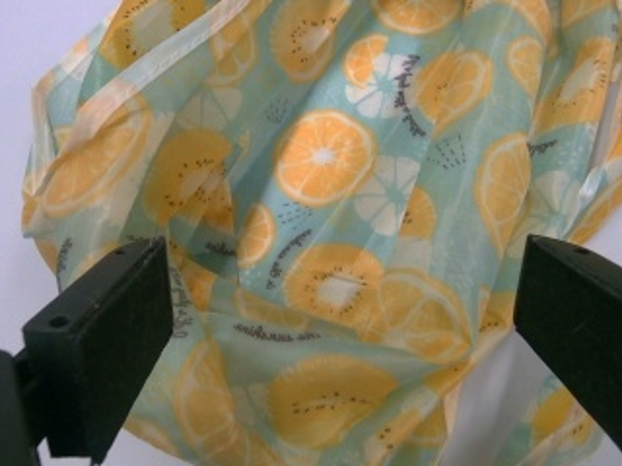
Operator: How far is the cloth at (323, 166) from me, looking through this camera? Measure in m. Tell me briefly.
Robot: 0.213 metres.
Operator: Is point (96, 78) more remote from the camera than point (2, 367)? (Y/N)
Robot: Y
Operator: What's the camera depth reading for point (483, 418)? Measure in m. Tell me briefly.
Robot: It's 0.176 metres away.
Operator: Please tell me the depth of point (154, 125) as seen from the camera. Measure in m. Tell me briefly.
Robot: Depth: 0.135 metres.
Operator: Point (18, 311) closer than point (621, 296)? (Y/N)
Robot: N
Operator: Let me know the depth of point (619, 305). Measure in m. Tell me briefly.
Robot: Roughly 0.069 metres from the viewpoint.
